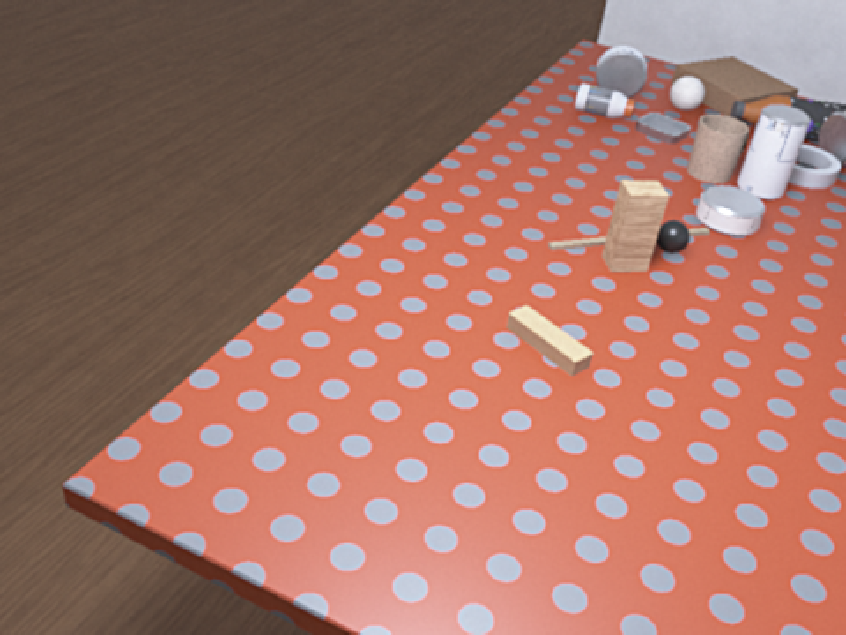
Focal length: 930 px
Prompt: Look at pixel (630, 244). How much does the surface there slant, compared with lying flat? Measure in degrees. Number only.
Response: 90

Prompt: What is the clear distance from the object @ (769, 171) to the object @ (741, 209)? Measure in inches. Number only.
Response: 2

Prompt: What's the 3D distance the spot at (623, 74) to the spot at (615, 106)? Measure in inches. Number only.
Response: 4

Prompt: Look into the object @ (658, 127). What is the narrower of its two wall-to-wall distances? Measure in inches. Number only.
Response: 2

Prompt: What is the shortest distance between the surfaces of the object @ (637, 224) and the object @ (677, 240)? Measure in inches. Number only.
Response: 1

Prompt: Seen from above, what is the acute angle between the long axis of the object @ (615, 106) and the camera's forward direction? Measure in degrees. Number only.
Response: 74

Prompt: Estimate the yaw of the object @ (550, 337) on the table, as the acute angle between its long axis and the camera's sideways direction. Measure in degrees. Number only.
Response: 50

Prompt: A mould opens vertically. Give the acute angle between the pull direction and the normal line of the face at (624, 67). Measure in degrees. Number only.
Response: 90

